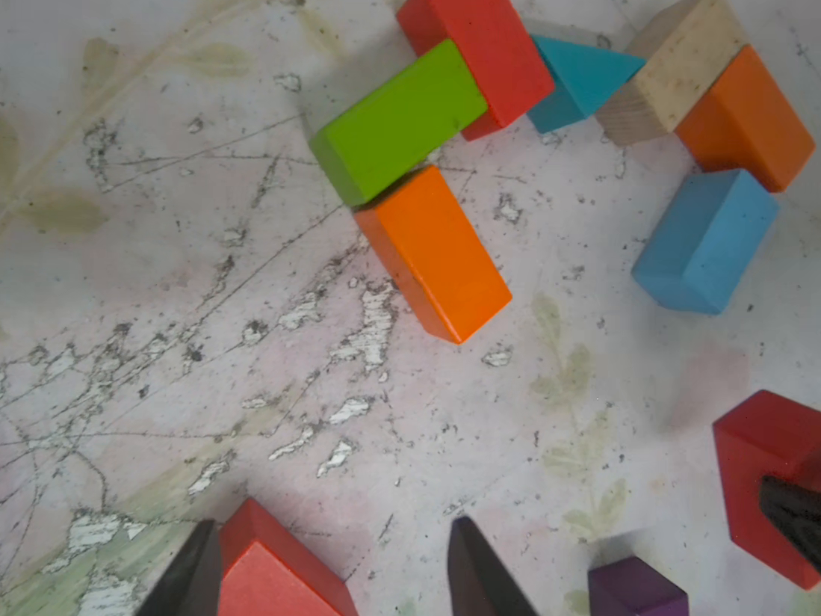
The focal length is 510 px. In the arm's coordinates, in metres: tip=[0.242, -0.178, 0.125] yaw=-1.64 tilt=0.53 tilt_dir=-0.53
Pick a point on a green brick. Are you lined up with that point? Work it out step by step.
Green brick: at (402, 121)
Going straight down, the gripper lands at: (265, 399)
Offset right in the picture ≈ 0.047 m
Offset up in the picture ≈ 0.101 m
Picture right, in the arm's axes = (cos(yaw), sin(yaw)) = (cos(-1.64), sin(-1.64)) = (-0.069, -0.998)
Picture up, in the arm's axes = (-sin(yaw), cos(yaw)) = (0.998, -0.069)
Move = offset right × picture right + offset up × picture up = 0.047 × (-0.069, -0.998) + 0.101 × (0.998, -0.069) = (0.098, -0.054) m
Target = tip + move = (0.242, -0.178) + (0.098, -0.054) = (0.340, -0.232) m
Length of the move = √(0.098² + (-0.054)²) = 0.112 m
Lined up (within 0.02 m)? 0.112 ≥ 0.02, so no
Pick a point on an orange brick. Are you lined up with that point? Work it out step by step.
Orange brick: at (417, 227)
Going straight down, the gripper lands at: (265, 399)
Offset right in the picture ≈ 0.053 m
Offset up in the picture ≈ 0.064 m
Picture right, in the arm's axes = (cos(yaw), sin(yaw)) = (cos(-1.64), sin(-1.64)) = (-0.069, -0.998)
Picture up, in the arm's axes = (-sin(yaw), cos(yaw)) = (0.998, -0.069)
Move = offset right × picture right + offset up × picture up = 0.053 × (-0.069, -0.998) + 0.064 × (0.998, -0.069) = (0.060, -0.057) m
Target = tip + move = (0.242, -0.178) + (0.060, -0.057) = (0.302, -0.235) m
Length of the move = √(0.060² + (-0.057)²) = 0.083 m
Lined up (within 0.02 m)? 0.083 ≥ 0.02, so no
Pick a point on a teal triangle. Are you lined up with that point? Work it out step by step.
Teal triangle: at (592, 72)
Going straight down, the gripper lands at: (265, 399)
Offset right in the picture ≈ 0.128 m
Offset up in the picture ≈ 0.124 m
Picture right, in the arm's axes = (cos(yaw), sin(yaw)) = (cos(-1.64), sin(-1.64)) = (-0.069, -0.998)
Picture up, in the arm's axes = (-sin(yaw), cos(yaw)) = (0.998, -0.069)
Move = offset right × picture right + offset up × picture up = 0.128 × (-0.069, -0.998) + 0.124 × (0.998, -0.069) = (0.115, -0.136) m
Target = tip + move = (0.242, -0.178) + (0.115, -0.136) = (0.357, -0.314) m
Length of the move = √(0.115² + (-0.136)²) = 0.178 m
Lined up (within 0.02 m)? 0.178 ≥ 0.02, so no
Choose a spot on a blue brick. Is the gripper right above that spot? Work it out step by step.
Blue brick: at (711, 230)
Going straight down, the gripper lands at: (265, 399)
Offset right in the picture ≈ 0.194 m
Offset up in the picture ≈ 0.065 m
Picture right, in the arm's axes = (cos(yaw), sin(yaw)) = (cos(-1.64), sin(-1.64)) = (-0.069, -0.998)
Picture up, in the arm's axes = (-sin(yaw), cos(yaw)) = (0.998, -0.069)
Move = offset right × picture right + offset up × picture up = 0.194 × (-0.069, -0.998) + 0.065 × (0.998, -0.069) = (0.051, -0.198) m
Target = tip + move = (0.242, -0.178) + (0.051, -0.198) = (0.293, -0.376) m
Length of the move = √(0.051² + (-0.198)²) = 0.204 m
Lined up (within 0.02 m)? 0.204 ≥ 0.02, so no
